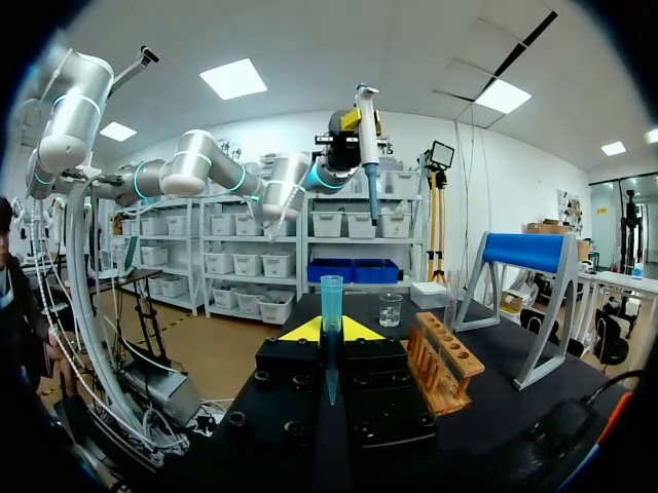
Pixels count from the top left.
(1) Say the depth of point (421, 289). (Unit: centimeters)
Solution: It's roughly 70.8 centimeters from the lens.
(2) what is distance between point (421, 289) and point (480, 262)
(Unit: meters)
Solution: About 0.277 meters, straight-line.
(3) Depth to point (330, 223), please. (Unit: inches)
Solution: Estimated at 77.5 inches.
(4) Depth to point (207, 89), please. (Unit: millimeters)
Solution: 1738 millimeters.
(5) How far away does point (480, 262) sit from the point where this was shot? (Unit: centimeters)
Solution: I'd say 46.7 centimeters.
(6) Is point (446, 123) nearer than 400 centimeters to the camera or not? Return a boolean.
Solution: True
